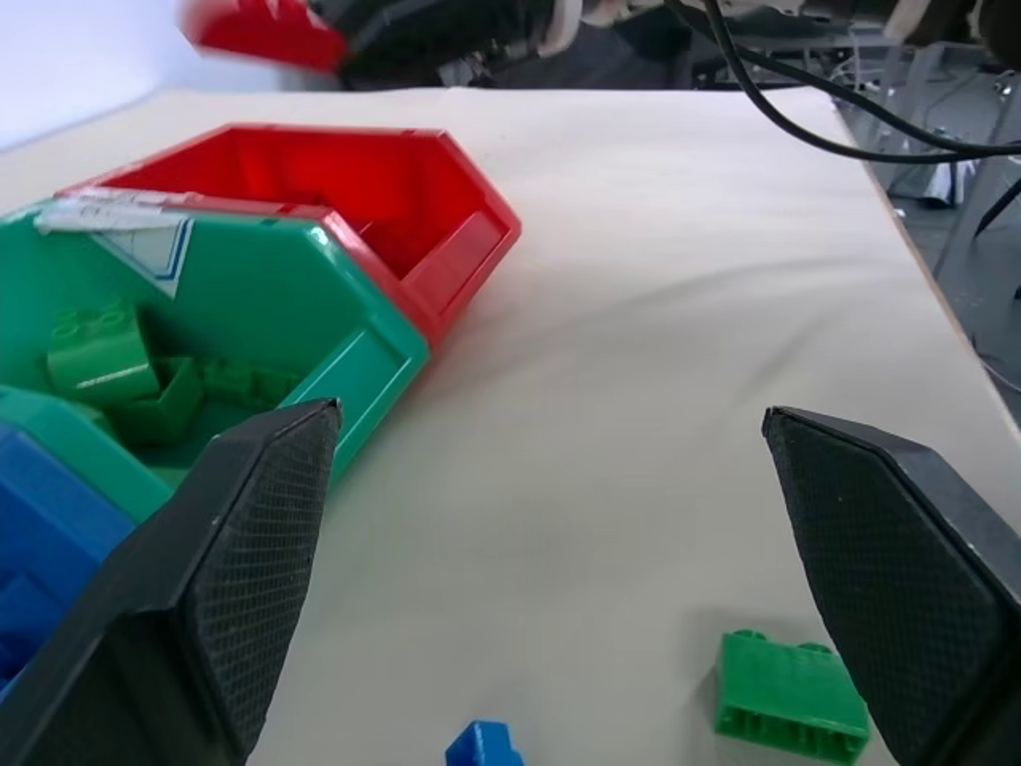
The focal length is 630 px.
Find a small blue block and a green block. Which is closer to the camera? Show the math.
Small blue block: pixel (484, 742), depth: about 14.0 cm
Green block: pixel (98, 358), depth: about 23.8 cm
Comparison: 14.0 < 23.8
Answer: small blue block
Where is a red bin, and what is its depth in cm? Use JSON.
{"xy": [402, 198], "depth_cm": 33.5}
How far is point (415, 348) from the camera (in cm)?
24.2
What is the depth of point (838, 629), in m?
0.081
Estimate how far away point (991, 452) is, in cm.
22.2
